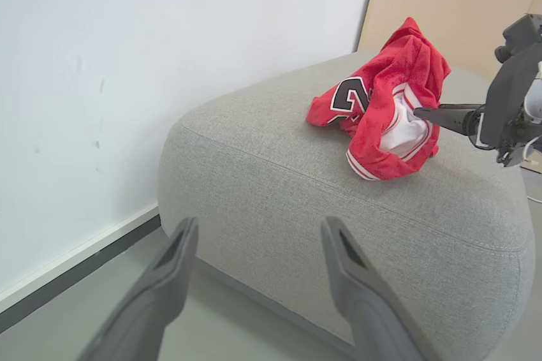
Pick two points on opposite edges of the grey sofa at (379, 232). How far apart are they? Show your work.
Actual size ≈ 52.0 cm
Edge pixels: (210, 100), (509, 333)
Apparent size = √((509 - 210)² + (333 - 100)²) = 379 px
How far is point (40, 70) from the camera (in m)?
0.388
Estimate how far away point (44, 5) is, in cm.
36.1
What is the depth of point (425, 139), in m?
0.370
